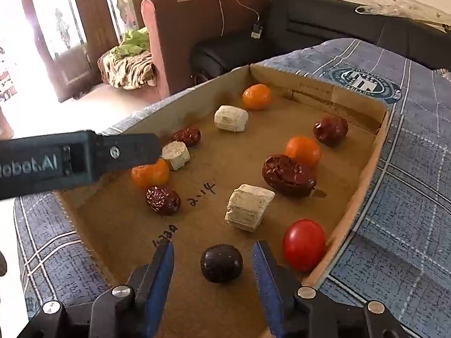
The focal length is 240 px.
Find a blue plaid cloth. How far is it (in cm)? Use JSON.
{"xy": [413, 228], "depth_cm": 15.1}
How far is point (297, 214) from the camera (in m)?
0.175
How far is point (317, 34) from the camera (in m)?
1.144
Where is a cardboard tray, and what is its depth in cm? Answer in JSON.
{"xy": [214, 333], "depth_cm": 12.4}
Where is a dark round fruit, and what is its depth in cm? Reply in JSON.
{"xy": [222, 260], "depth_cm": 13.8}
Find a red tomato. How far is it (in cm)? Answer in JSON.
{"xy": [305, 237], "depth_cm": 13.5}
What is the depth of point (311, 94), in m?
0.274
